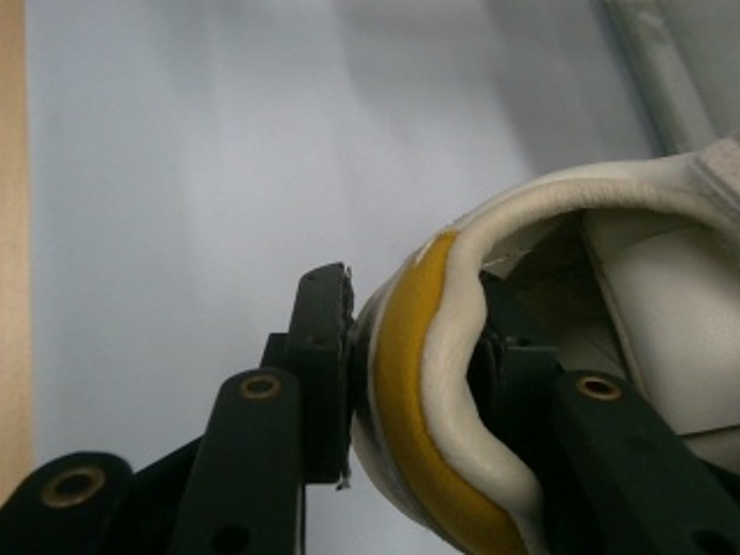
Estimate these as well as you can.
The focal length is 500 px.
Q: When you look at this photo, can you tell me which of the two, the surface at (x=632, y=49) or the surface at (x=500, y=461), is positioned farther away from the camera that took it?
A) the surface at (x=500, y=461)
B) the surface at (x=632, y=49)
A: B) the surface at (x=632, y=49)
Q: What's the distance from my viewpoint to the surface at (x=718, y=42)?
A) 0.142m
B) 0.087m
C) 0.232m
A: C) 0.232m
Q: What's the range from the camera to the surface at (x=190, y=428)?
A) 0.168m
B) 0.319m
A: A) 0.168m
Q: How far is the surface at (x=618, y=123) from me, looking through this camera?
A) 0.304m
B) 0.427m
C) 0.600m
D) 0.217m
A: D) 0.217m
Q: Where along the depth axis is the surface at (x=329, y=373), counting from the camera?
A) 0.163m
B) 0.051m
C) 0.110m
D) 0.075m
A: D) 0.075m
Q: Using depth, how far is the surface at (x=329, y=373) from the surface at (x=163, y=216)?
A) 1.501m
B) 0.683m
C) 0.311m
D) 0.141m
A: D) 0.141m
